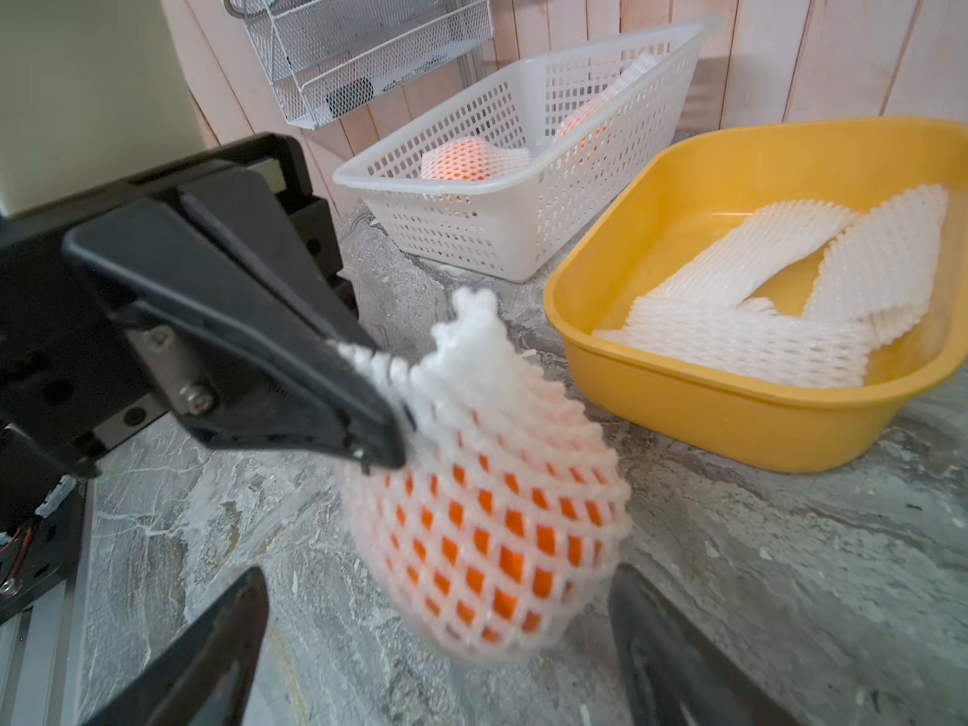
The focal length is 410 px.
Q: Along the approach axis only, how far from the fingertips to the yellow tub at [778, 427]? (Unit: centimetres)
A: approximately 7.4cm
Q: Relative to the hand, does the yellow tub at [778, 427] fall on the left or right?
A: right
